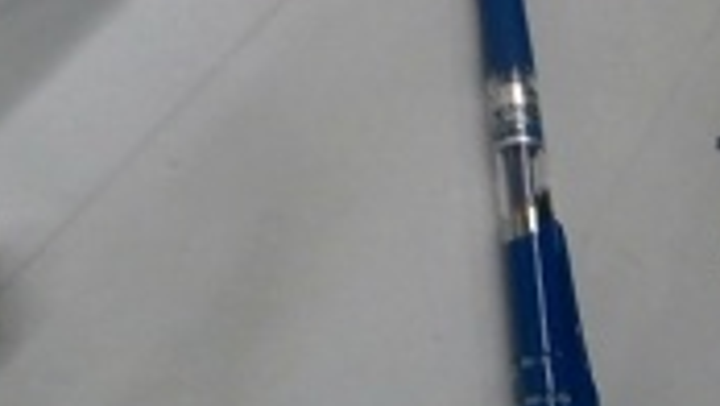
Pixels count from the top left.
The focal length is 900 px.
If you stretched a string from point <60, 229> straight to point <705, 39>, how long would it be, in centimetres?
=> 17.4
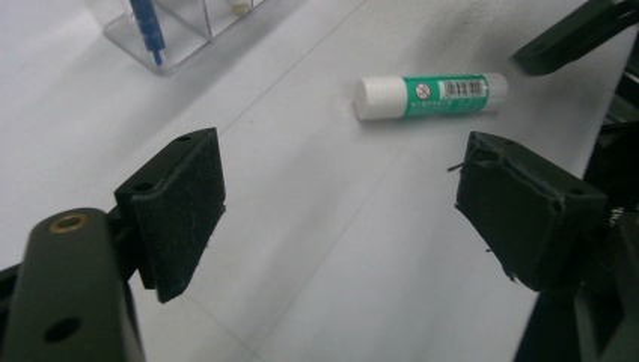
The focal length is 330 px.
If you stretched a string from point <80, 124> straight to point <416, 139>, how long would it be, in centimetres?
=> 20.1
